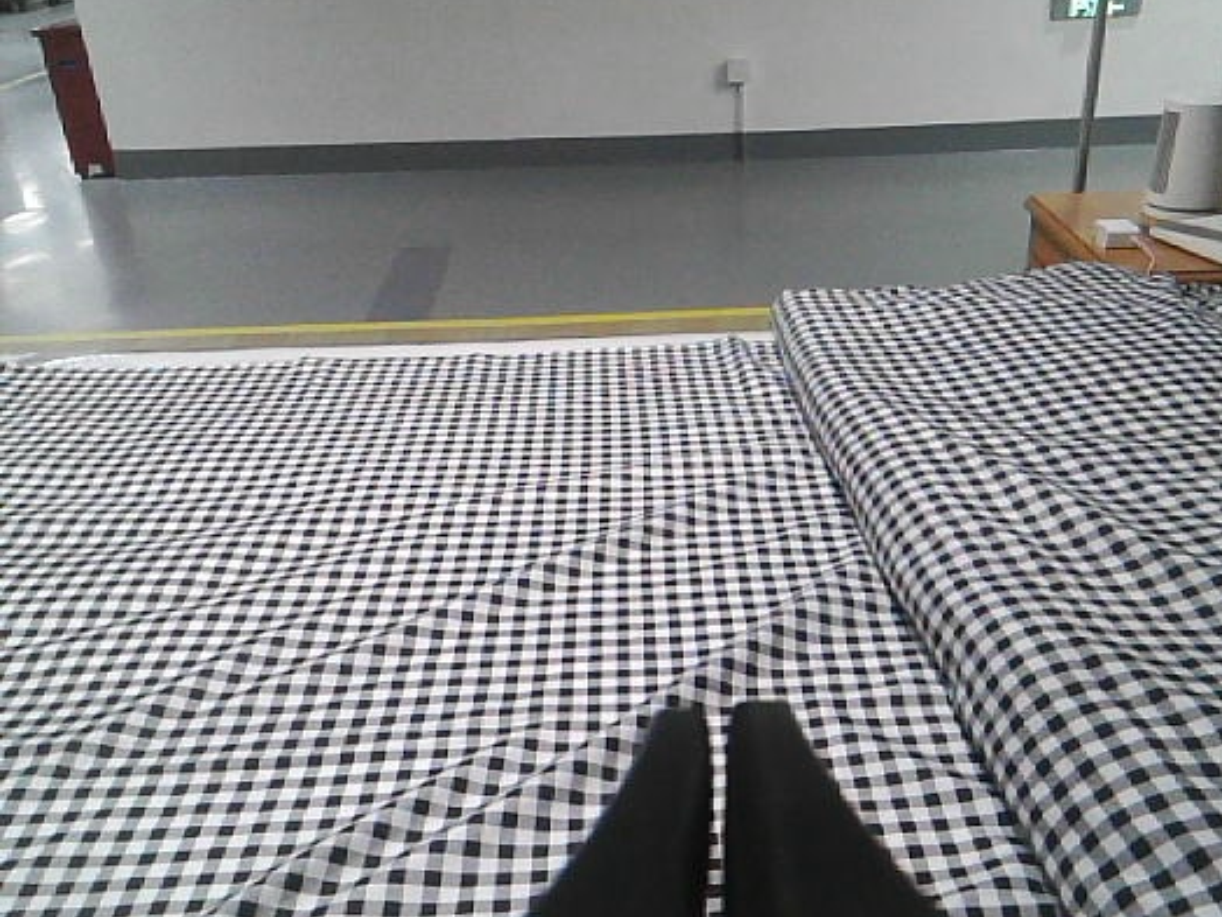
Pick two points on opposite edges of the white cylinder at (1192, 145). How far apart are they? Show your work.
Physical size ≈ 17.2 cm
Opposite edges: (1186, 208), (1198, 99)
Size in pixels = sqrt((1198 - 1186)^2 + (208 - 99)^2) = 110 px
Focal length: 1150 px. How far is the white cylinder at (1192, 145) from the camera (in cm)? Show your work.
Depth = focal length * physical size / size in pixels = 1150 * 17.2 / 110 = 179.8 cm
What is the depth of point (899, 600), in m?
0.92
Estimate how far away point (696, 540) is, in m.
1.04
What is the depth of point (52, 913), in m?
0.68
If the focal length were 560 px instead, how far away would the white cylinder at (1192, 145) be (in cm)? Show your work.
Depth = focal length * physical size / size in pixels = 560 * 17.2 / 110 = 87.6 cm
